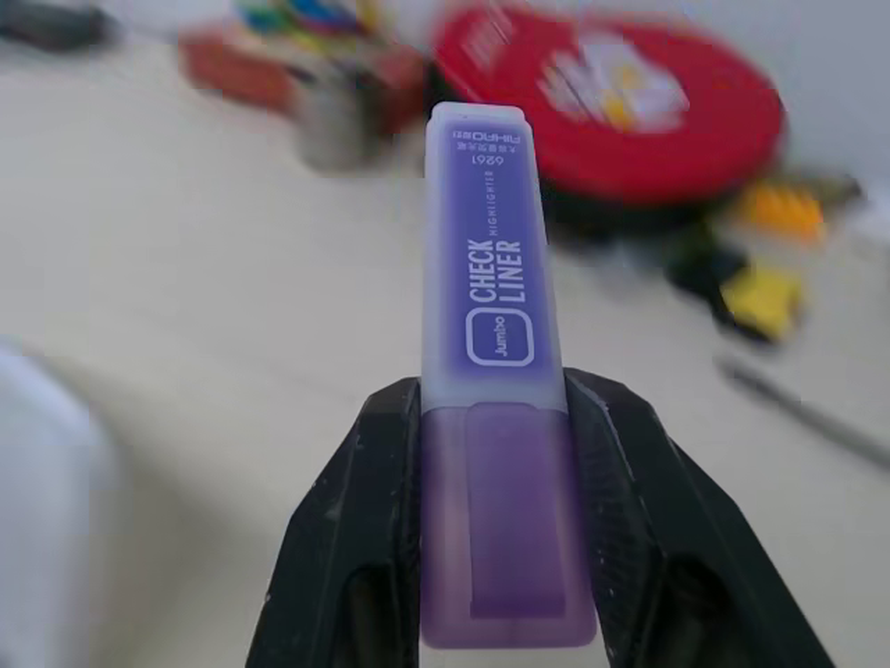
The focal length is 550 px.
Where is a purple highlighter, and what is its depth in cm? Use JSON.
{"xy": [505, 581], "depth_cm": 7.4}
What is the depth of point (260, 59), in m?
0.48
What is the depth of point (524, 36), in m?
0.40
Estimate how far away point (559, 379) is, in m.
0.09
